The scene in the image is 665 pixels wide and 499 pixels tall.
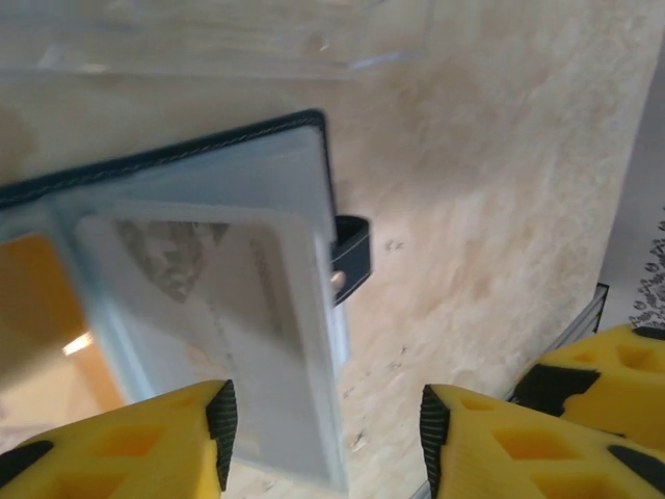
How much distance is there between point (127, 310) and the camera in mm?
105

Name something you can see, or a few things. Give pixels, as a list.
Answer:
- pale credit card (193, 286)

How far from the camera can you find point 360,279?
0.502ft

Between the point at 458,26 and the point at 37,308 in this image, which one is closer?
the point at 37,308

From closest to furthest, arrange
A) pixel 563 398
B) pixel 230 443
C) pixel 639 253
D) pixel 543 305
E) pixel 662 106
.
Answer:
pixel 230 443 < pixel 563 398 < pixel 543 305 < pixel 662 106 < pixel 639 253

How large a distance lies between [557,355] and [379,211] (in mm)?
94

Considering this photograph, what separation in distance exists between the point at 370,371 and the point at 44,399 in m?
0.152

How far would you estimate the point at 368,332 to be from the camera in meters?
0.204

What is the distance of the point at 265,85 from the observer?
0.127 metres

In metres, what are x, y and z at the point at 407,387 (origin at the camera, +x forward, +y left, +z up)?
(0.250, -0.050, -0.082)

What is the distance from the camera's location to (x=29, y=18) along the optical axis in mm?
85

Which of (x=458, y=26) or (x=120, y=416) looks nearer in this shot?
(x=120, y=416)

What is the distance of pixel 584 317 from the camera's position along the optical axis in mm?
528

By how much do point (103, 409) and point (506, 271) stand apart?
280mm

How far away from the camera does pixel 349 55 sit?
0.480 feet

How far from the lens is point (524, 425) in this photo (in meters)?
0.070

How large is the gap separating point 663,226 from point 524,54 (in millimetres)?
429

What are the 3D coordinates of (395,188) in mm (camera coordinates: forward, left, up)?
(186, -32, 29)
